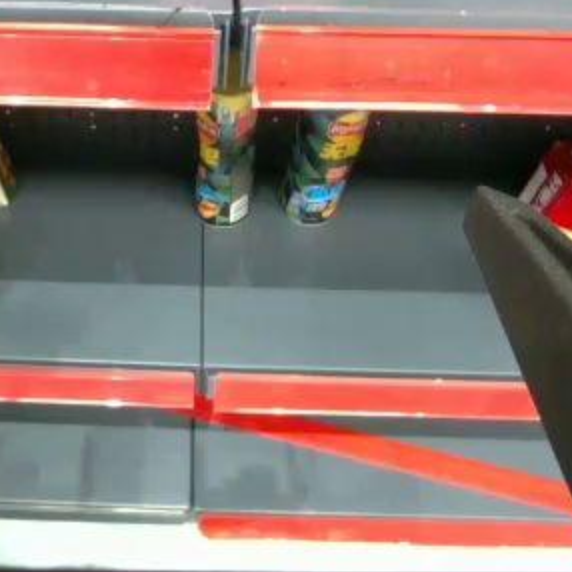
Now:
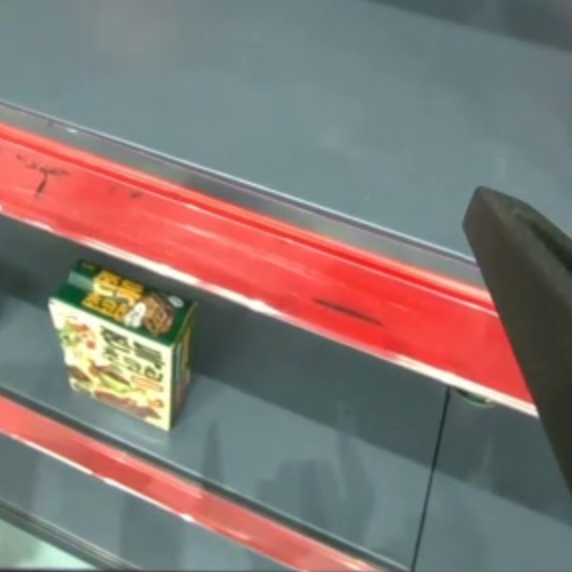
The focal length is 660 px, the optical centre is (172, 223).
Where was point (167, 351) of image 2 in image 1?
out of view
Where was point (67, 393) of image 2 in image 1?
out of view
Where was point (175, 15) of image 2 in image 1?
out of view
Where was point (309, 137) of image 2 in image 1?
out of view
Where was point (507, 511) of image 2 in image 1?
[264, 296]
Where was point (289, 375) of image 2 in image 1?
[68, 255]
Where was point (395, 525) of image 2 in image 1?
[181, 336]
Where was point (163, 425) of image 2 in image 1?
out of view
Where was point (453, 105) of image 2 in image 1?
out of view
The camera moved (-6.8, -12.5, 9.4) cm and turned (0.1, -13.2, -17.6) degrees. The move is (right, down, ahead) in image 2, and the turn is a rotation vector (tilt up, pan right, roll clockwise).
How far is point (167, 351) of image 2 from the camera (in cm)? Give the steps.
In image 1: out of view, so can't triangulate
Depth ≈ 50.0 cm
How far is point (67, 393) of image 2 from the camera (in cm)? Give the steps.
In image 1: out of view, so can't triangulate
Depth ≈ 64.6 cm
